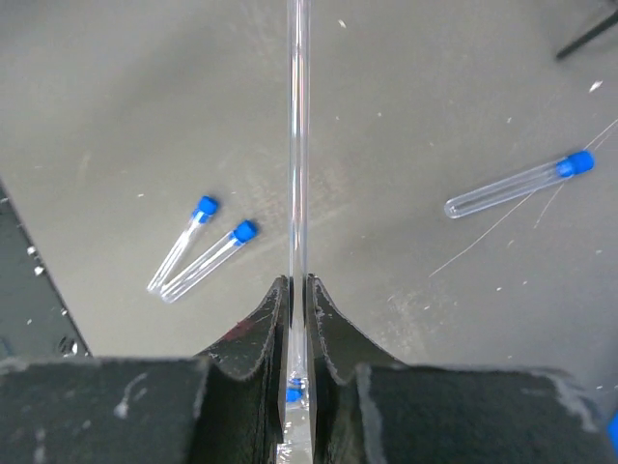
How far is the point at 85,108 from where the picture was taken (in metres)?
0.277

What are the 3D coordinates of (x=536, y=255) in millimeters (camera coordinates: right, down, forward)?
(146, 13, 241)

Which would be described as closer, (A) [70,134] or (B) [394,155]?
(B) [394,155]

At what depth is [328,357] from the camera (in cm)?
7.5

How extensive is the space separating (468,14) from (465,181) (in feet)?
0.337

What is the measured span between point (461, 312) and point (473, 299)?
12mm

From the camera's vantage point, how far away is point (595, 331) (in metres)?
0.241

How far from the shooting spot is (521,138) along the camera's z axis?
0.773 ft

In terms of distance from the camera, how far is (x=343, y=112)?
9.85 inches

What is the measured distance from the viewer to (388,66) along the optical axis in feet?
0.797

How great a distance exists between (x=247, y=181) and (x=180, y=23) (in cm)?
11.9

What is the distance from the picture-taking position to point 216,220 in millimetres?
271

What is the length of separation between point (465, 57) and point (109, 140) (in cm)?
25.3

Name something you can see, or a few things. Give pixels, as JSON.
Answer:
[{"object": "clear test tube", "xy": [297, 145]}]

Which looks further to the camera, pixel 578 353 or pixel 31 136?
pixel 31 136

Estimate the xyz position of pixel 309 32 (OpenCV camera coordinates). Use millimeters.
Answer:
(0, -134, 248)

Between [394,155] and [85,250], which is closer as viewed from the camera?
[394,155]

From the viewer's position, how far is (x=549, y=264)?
241 millimetres
